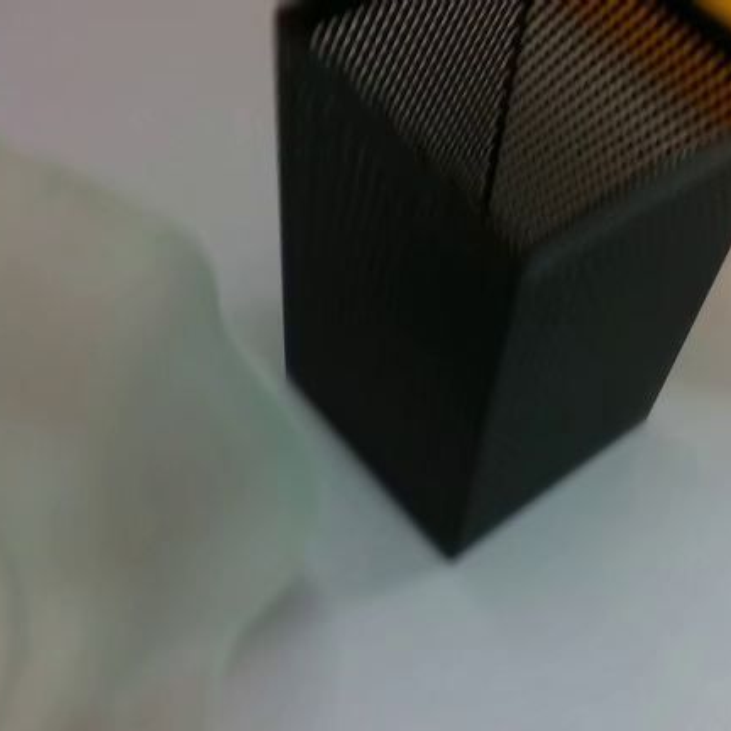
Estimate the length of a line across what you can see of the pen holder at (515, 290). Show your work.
Actual span ≈ 9.9 cm
Opposite edges: (283, 278), (714, 278)
Apparent span = 714 - 283 = 431 px
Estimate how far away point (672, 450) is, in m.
0.28
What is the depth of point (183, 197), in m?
0.32
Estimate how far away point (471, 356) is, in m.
0.20
